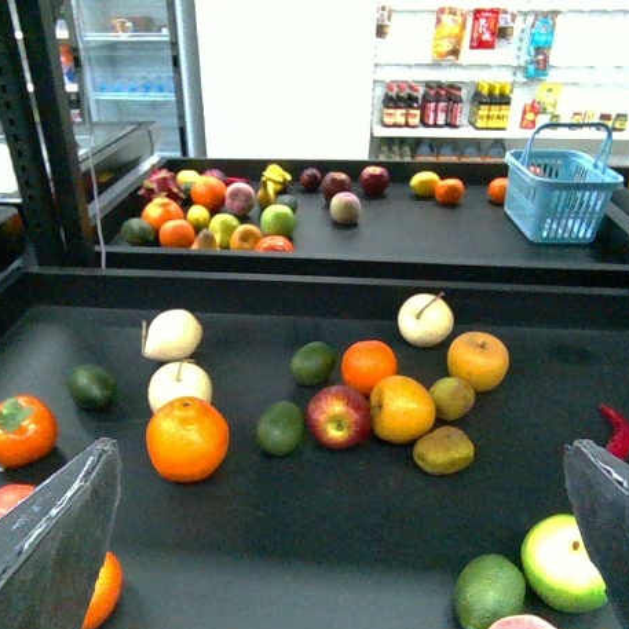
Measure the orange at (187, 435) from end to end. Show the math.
True size ≈ 9.9 cm
Opposite edges: (187, 397), (187, 482)
Size in the image = 482 − 397 = 85 px
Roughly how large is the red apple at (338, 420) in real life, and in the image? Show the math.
True size ≈ 8.1 cm
Opposite edges: (338, 386), (338, 449)
Size in the image = 449 − 386 = 63 px
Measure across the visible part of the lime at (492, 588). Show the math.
True size ≈ 7.2 cm
Opposite edges: (455, 611), (520, 571)
Size in the image = √((520 − 455)² + (611 − 571)²) = 76 px
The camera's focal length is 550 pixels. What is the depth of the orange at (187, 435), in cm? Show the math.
Distance from the camera = focal length × true size ÷ size in the image = 550 × 9.9 ÷ 85 = 64.1 cm
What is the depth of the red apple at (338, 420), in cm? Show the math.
Distance from the camera = focal length × true size ÷ size in the image = 550 × 8.1 ÷ 63 = 70.7 cm
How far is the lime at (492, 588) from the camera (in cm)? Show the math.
Distance from the camera = focal length × true size ÷ size in the image = 550 × 7.2 ÷ 76 = 52.1 cm
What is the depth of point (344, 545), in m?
0.585
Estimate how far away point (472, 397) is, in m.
0.766
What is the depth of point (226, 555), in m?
0.575
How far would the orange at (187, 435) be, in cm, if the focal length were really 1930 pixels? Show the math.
Distance from the camera = focal length × true size ÷ size in the image = 1930 × 9.9 ÷ 85 = 224.8 cm
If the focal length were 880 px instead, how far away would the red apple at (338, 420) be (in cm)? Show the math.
Distance from the camera = focal length × true size ÷ size in the image = 880 × 8.1 ÷ 63 = 113.1 cm
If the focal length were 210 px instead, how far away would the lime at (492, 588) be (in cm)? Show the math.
Distance from the camera = focal length × true size ÷ size in the image = 210 × 7.2 ÷ 76 = 19.9 cm
